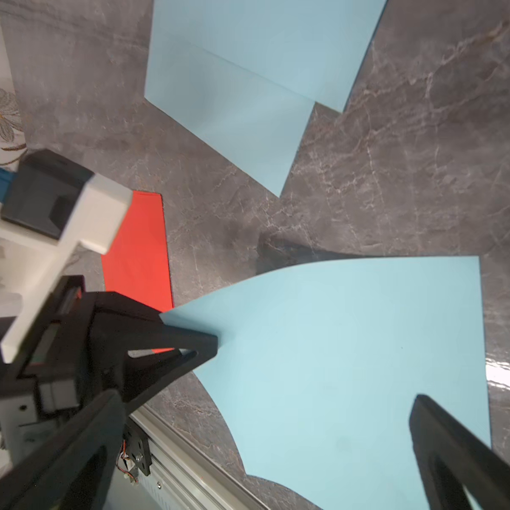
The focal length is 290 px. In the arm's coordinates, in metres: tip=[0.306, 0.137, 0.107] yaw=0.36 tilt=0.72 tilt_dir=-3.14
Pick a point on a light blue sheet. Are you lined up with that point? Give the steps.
Light blue sheet: pixel (247, 115)
Going straight down, the gripper lands at: (372, 308)
Gap right in the picture ≈ -0.099 m
Gap up in the picture ≈ 0.110 m
Picture right, in the arm's axes = (cos(yaw), sin(yaw)) = (cos(0.36), sin(0.36)) = (0.936, 0.352)
Picture up, in the arm's axes = (-sin(yaw), cos(yaw)) = (-0.352, 0.936)
Move = gap right × picture right + gap up × picture up = -0.099 × (0.936, 0.352) + 0.110 × (-0.352, 0.936) = (-0.131, 0.068) m
Goal = tip + move = (0.306, 0.137) + (-0.131, 0.068) = (0.175, 0.205) m
Distance to move = √((-0.131)² + 0.068²) = 0.148 m
Lined up (within 0.02 m)? 0.148 ≥ 0.02, so no
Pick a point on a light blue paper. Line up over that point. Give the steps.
Light blue paper: pixel (298, 41)
Going straight down, the gripper lands at: (372, 308)
Gap right in the picture ≈ -0.056 m
Gap up in the picture ≈ 0.143 m
Picture right, in the arm's axes = (cos(yaw), sin(yaw)) = (cos(0.36), sin(0.36)) = (0.936, 0.352)
Picture up, in the arm's axes = (-sin(yaw), cos(yaw)) = (-0.352, 0.936)
Move = gap right × picture right + gap up × picture up = -0.056 × (0.936, 0.352) + 0.143 × (-0.352, 0.936) = (-0.103, 0.114) m
Goal = tip + move = (0.306, 0.137) + (-0.103, 0.114) = (0.203, 0.251) m
Distance to move = √((-0.103)² + 0.114²) = 0.154 m
Already lined up (within 0.02 m)? 0.154 ≥ 0.02, so no
